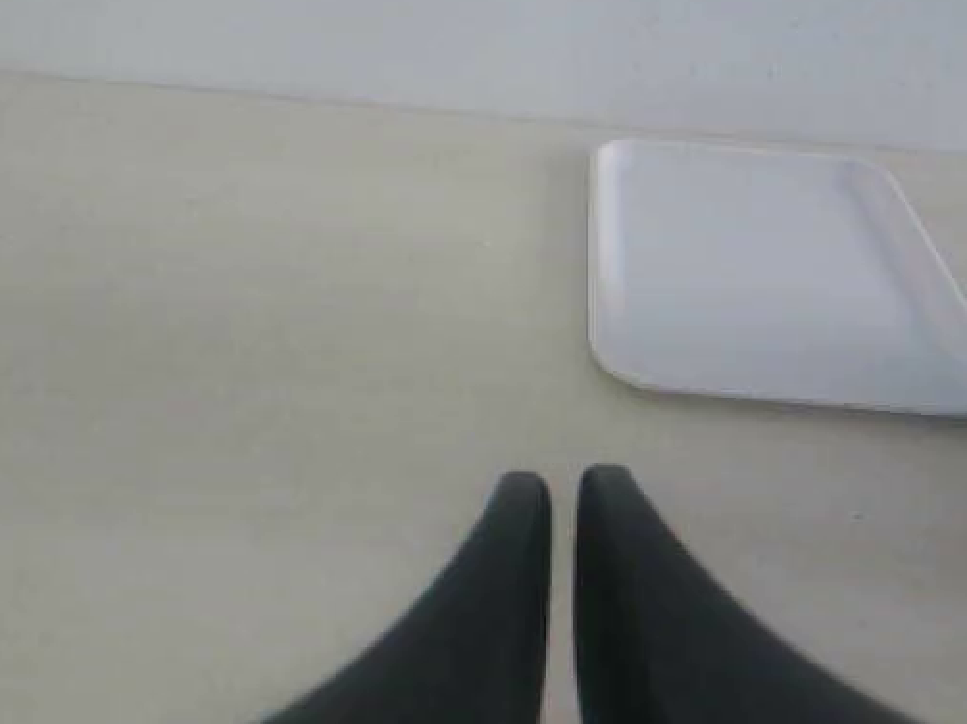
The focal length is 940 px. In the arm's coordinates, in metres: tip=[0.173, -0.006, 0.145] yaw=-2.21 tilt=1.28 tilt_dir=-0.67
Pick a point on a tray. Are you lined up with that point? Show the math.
Tray: at (769, 277)
Where the gripper would land if it went straight down: below the image
Offset right in the image ≈ 0.131 m
Offset up in the image ≈ 0.350 m
Image right, in the arm's axes = (cos(yaw), sin(yaw)) = (cos(-2.21), sin(-2.21)) = (-0.597, -0.803)
Image up, in the arm's axes = (-sin(yaw), cos(yaw)) = (0.803, -0.597)
Move = offset right · image right + offset up · image up = 0.131 · (-0.597, -0.803) + 0.350 · (0.803, -0.597) = (0.203, -0.314) m
Target = tip + move = (0.173, -0.006) + (0.203, -0.314) = (0.376, -0.320) m
Length of the move = √(0.203² + (-0.314)²) = 0.374 m
Lined up (within 0.02 m)? 0.374 ≥ 0.02, so no
